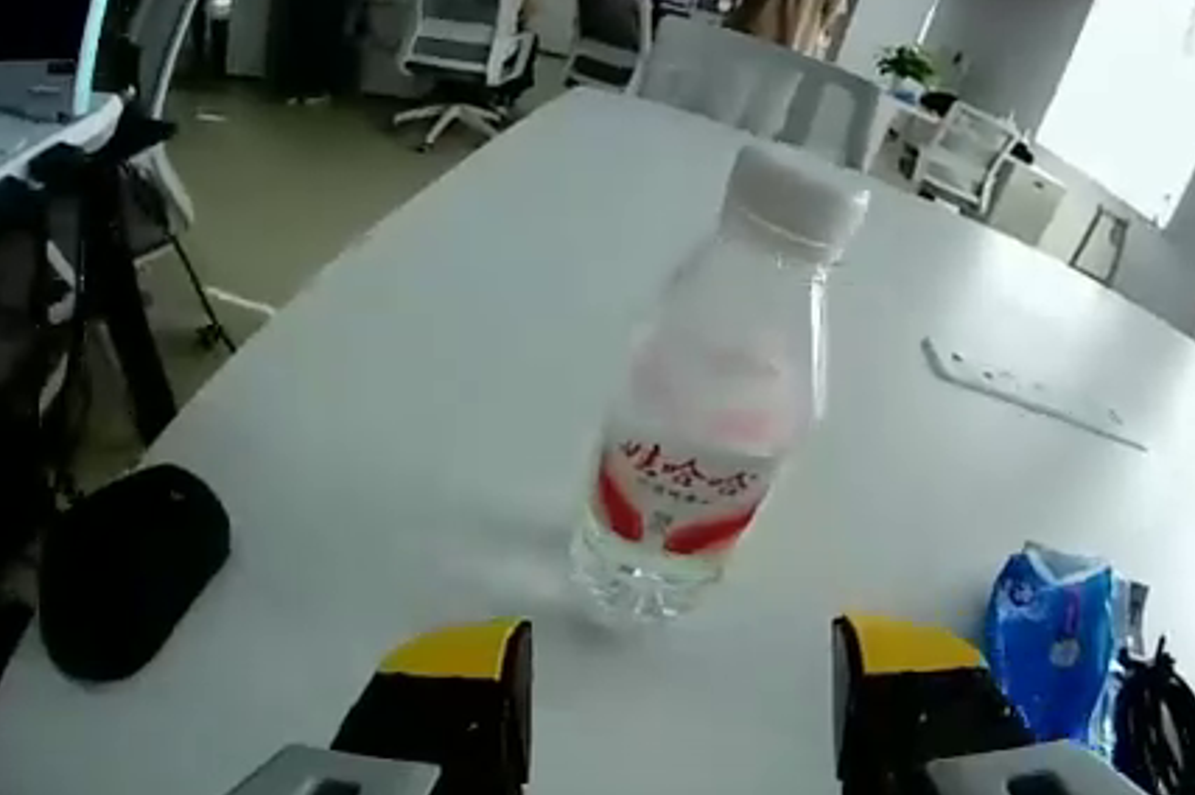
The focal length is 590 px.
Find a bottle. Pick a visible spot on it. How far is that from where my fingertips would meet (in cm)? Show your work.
Where the fingertips would meet: at (672, 593), depth ≈ 12.4 cm
Bottle: at (709, 398), depth ≈ 14.1 cm
Ahead = object depth - fingertip depth = 14.1 - 12.4 = 1.7 cm
Right of the fingertips ≈ 0.9 cm
Down from the fingertips ≈ -4.2 cm
Distance = √(ahead² + right² + down²) = √(1.7² + 0.9² + (-4.2)²) = 4.6 cm
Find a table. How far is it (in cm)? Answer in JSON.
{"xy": [440, 370], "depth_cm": 28.7}
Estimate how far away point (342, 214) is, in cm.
179.4
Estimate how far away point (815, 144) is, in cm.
102.3
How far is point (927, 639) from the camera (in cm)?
8.9
